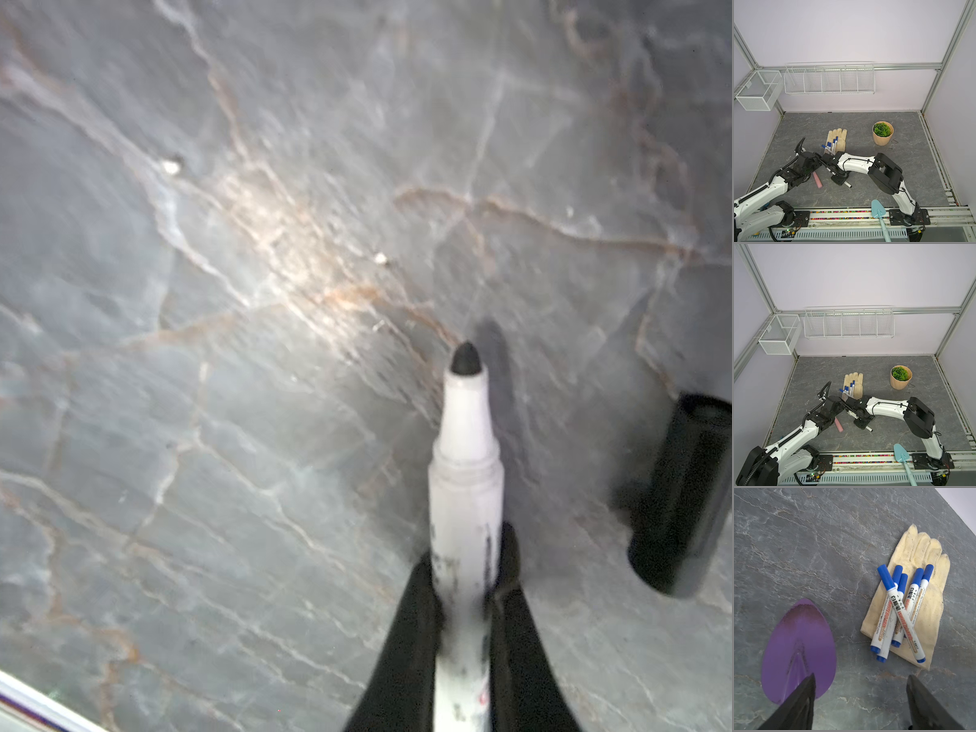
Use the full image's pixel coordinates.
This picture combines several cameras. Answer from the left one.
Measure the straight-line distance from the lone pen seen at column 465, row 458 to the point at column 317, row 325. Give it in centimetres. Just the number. 3.4
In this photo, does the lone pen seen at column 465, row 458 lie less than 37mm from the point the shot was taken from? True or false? False.
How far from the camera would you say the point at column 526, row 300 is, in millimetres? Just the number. 64
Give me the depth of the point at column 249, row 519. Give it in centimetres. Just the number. 10.0
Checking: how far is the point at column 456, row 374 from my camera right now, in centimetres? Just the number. 6.8
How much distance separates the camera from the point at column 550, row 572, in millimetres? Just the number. 88
